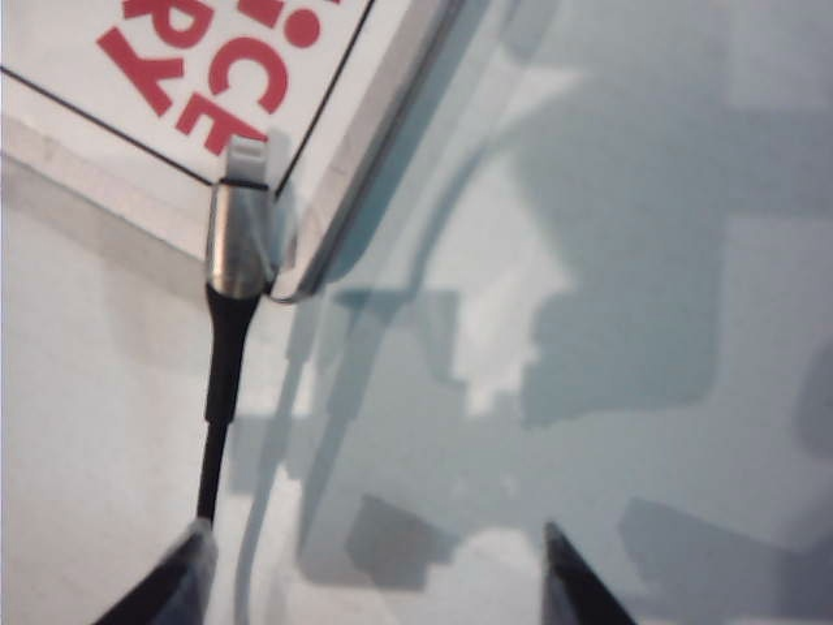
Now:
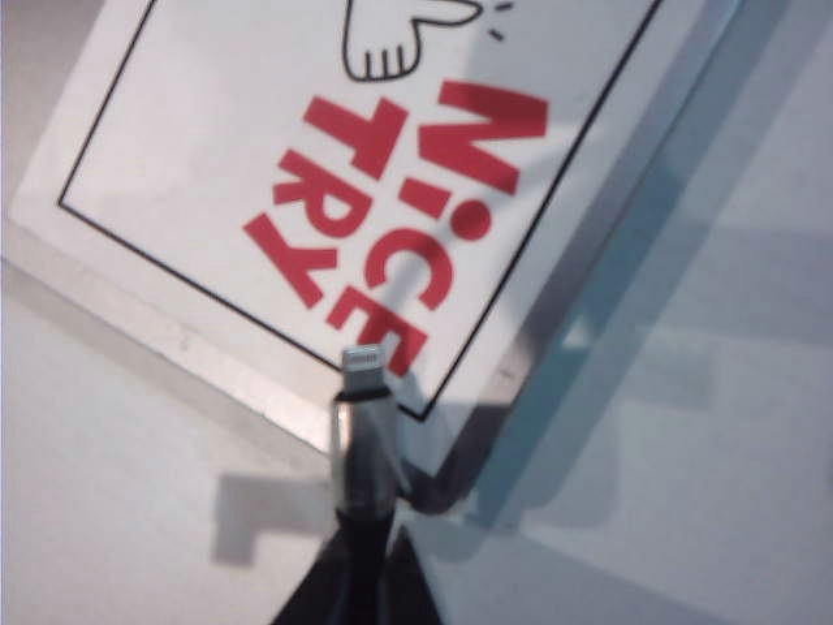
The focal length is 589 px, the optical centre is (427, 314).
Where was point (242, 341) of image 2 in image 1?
[100, 150]
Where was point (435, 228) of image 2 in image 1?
[270, 36]
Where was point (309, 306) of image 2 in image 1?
[159, 115]
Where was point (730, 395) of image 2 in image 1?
[550, 205]
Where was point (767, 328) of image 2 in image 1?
[581, 144]
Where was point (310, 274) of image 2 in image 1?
[159, 83]
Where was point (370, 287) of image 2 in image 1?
[214, 93]
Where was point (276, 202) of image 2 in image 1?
[126, 16]
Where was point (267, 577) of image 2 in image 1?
[150, 391]
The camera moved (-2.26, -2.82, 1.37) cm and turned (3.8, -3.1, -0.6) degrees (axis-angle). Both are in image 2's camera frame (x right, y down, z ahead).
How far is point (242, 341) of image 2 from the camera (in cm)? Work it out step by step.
Match in image 1: (100, 150)
Lens distortion: small
With the camera's turn undone = (100, 150) rotated by (-3.8, 3.1, 0.6) degrees = (147, 192)
Disparity in y = 192 - 341 = -149 px
Pixels from centre = 192 - 314 = -122 px
Depth = (focal length · move down - pixels from centre · move ahead) / disparity = (589 · (-2.82) - (-122) · 1.37) / (-149) = (-1660.98 - (-167.14)) / (-149) = -1493.84 / (-149) = 10.0 cm
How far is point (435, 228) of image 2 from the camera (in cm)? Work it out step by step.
Match in image 1: (270, 36)
Lens distortion: small
With the camera's turn undone = (270, 36) rotated by (-3.8, 3.1, 0.6) degrees = (310, 84)
Disparity in y = 84 - 228 = -144 px
Pixels from centre = 84 - 314 = -230 px
Depth = (focal length · move down - pixels from centre · move ahead) / disparity = (589 · (-2.82) - (-230) · 1.37) / (-144) = (-1660.98 - (-315.1)) / (-144) = -1345.88 / (-144) = 9.3 cm
